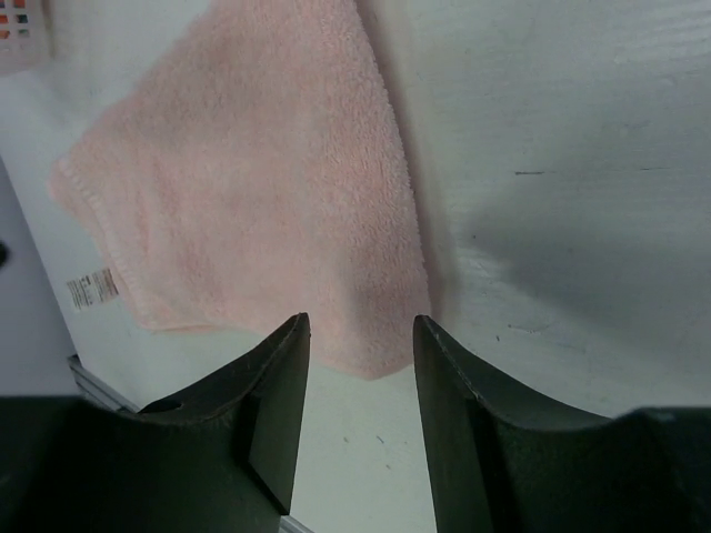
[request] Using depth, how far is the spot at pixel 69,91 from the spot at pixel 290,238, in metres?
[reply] 0.295 metres
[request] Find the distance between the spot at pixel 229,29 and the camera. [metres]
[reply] 0.184 metres
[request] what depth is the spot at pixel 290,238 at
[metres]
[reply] 0.210 metres
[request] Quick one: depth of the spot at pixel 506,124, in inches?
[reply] 5.6 inches
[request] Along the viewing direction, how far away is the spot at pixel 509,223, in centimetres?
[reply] 15.4 centimetres
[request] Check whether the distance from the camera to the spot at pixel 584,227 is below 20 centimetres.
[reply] Yes
